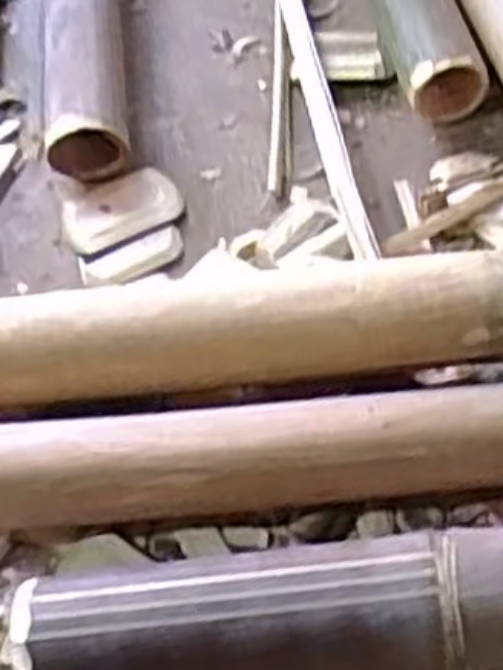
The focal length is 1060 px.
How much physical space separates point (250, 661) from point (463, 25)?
0.367 metres

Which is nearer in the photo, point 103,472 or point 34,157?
point 103,472

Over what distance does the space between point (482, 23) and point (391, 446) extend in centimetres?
28.2

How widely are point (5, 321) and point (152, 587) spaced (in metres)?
0.157

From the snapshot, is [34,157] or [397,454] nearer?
[397,454]

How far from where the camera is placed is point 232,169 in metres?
0.649

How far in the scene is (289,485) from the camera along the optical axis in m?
0.483

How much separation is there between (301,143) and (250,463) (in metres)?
0.242

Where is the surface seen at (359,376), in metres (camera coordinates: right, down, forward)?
(0.052, 0.020, 0.507)

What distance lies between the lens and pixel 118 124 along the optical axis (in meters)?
0.626

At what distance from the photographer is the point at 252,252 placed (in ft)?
1.989

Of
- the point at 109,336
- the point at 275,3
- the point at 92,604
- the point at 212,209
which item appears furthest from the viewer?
the point at 275,3

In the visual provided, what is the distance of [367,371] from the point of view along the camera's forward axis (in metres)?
0.506

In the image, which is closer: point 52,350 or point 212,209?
point 52,350

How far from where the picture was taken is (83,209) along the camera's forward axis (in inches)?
25.09

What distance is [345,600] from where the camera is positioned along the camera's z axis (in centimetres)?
43.6

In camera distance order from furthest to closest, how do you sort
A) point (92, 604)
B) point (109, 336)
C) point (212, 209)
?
point (212, 209), point (109, 336), point (92, 604)

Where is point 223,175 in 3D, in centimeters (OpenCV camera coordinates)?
(-1.7, -9.7, 64.5)

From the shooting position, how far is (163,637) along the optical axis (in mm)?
441

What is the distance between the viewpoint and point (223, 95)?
683 millimetres

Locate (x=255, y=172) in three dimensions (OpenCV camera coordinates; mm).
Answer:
(2, -100, 644)

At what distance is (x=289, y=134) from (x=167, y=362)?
7.97 inches

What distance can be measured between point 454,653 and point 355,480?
0.088 metres
